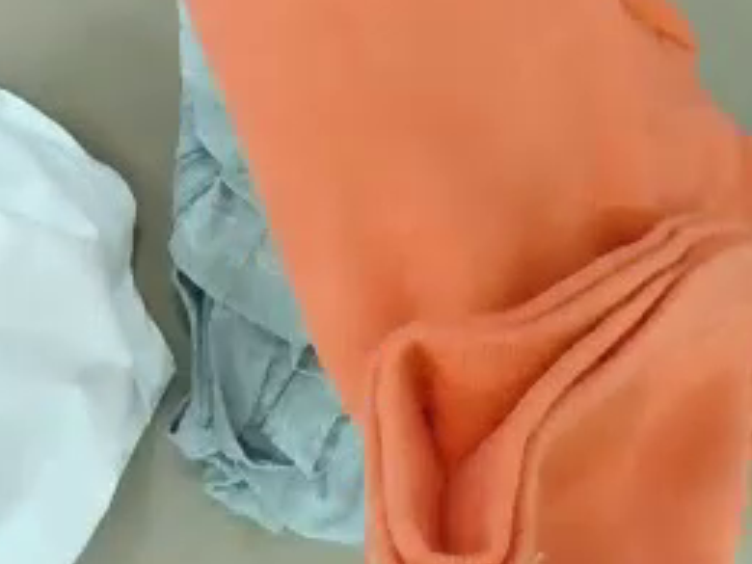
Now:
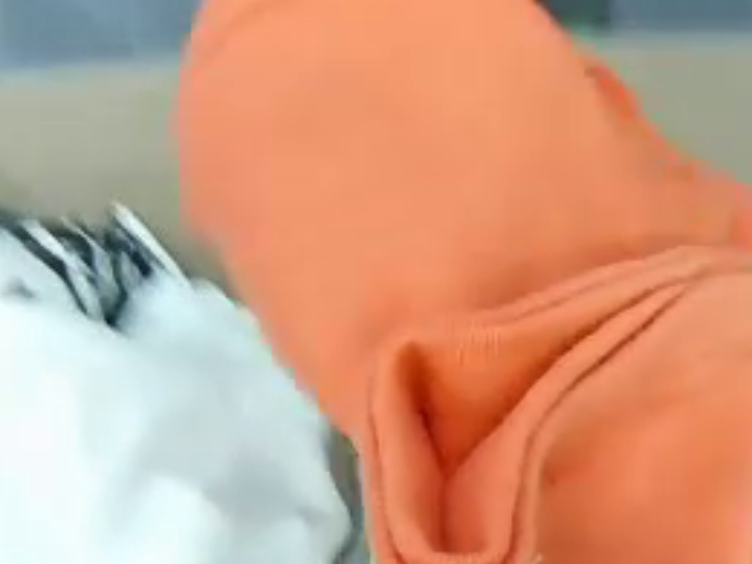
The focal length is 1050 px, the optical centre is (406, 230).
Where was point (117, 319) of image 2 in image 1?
out of view
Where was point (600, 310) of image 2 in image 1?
moved
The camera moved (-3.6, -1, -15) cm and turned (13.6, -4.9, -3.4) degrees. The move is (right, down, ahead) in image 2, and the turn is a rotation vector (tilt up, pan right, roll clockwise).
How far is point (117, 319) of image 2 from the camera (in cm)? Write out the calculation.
Same point in image 1: out of view, so can't triangulate
Depth by eye ≈ 53.7 cm
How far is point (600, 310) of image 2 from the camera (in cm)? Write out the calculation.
Same point in image 1: it moved, so can't triangulate
Depth by eye ≈ 14.3 cm
